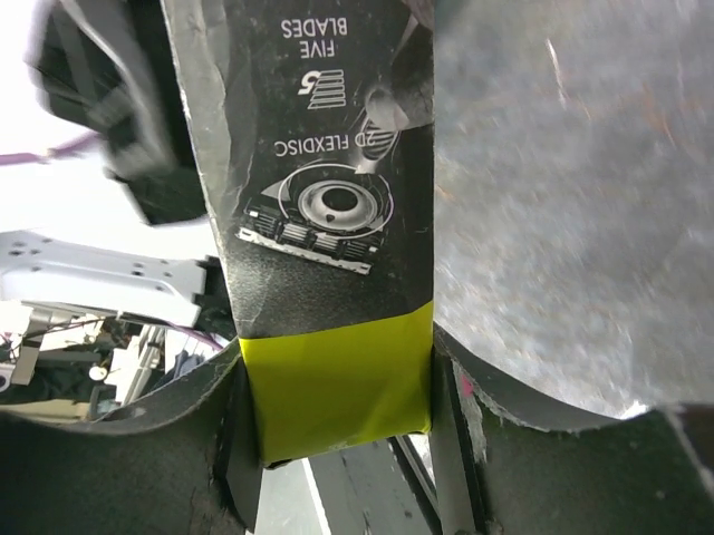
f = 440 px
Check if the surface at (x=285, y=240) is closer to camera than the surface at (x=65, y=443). No
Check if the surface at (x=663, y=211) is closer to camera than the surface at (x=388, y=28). No
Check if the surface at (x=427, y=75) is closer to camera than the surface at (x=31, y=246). Yes
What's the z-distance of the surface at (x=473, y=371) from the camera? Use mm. 110 millimetres
